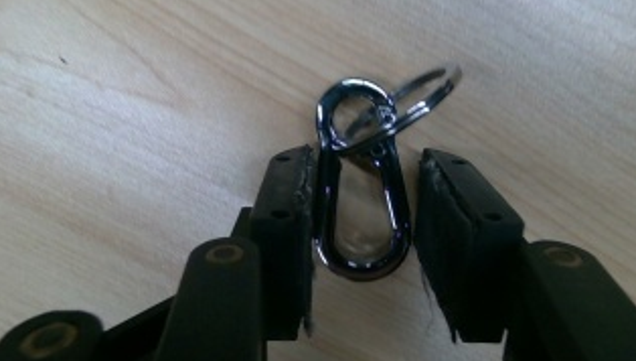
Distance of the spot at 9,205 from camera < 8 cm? no
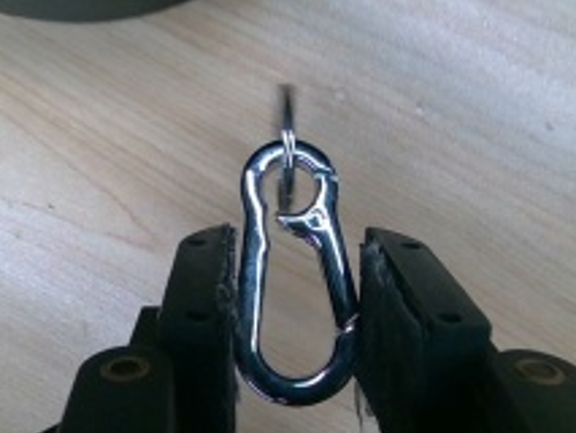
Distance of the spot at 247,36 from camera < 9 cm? no
